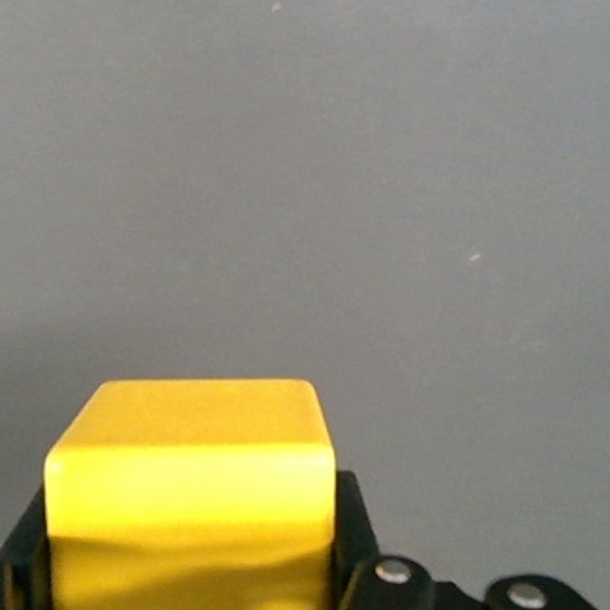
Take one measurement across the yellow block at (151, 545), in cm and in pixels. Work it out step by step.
Physical size ≈ 4.7 cm
Opposite edges: (51, 545), (331, 545)
Apparent size = 331 - 51 = 280 px
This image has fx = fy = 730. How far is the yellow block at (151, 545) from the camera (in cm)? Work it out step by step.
Depth = focal length × physical size / apparent size = 730 × 4.7 / 280 = 12.3 cm
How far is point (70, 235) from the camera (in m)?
0.543
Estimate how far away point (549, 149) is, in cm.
53.0
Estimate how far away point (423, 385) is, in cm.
57.1
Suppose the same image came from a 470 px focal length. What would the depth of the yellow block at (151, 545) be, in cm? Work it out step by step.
Depth = focal length × physical size / apparent size = 470 × 4.7 / 280 = 7.9 cm
